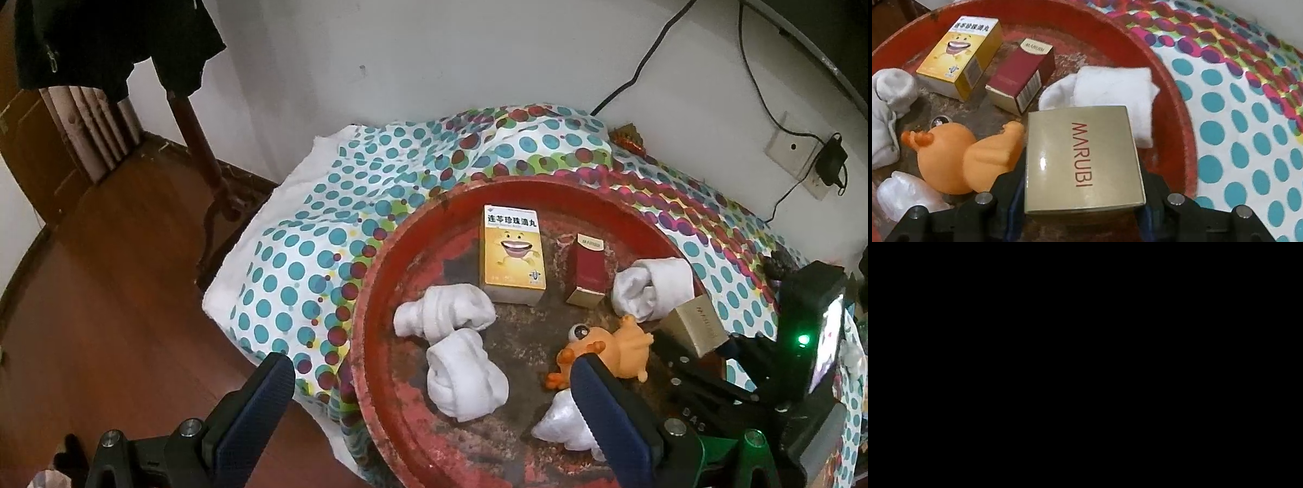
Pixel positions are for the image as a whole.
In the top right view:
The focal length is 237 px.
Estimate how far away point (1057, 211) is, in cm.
7.2
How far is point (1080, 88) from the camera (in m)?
0.149
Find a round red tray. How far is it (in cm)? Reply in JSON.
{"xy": [1183, 132], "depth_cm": 13.9}
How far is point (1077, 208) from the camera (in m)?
0.073
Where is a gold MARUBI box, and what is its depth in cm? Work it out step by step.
Location: (1082, 161)
Edges: (1026, 163), (1138, 156)
Size in the image = √((1138 − 1026)² + (163 − 156)²) = 112 px
Actual size ≈ 4.2 cm
Distance from the camera = focal length × actual size / size in the image = 237 × 4.2 / 112 = 8.9 cm
